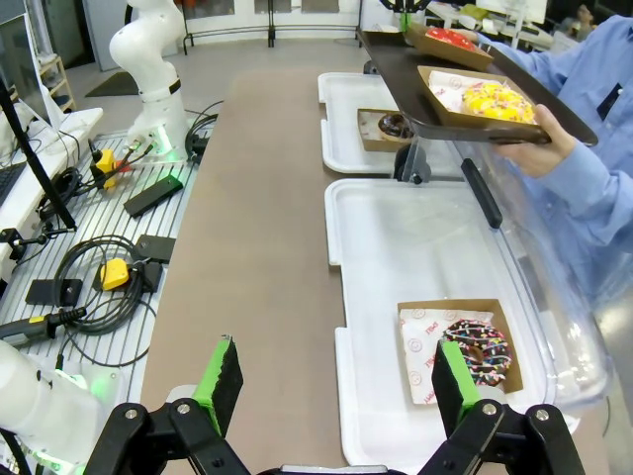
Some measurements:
Find the depth of the spot at (578,432).
32.3 centimetres
In the actual world, the spot at (210,120) is how far from the spot at (147,365)?
78.9 centimetres
What's the distance from my viewpoint to the spot at (240,22)?
362.8 centimetres
How far apart are the spot at (578,432) and the spot at (477,253) in real space, point to point?
30.8 centimetres
Say how much deeper the spot at (477,253) sits than the spot at (147,365).
11.1 centimetres
Could you estimate how far the spot at (482,237) is from the camera?
53.6 centimetres
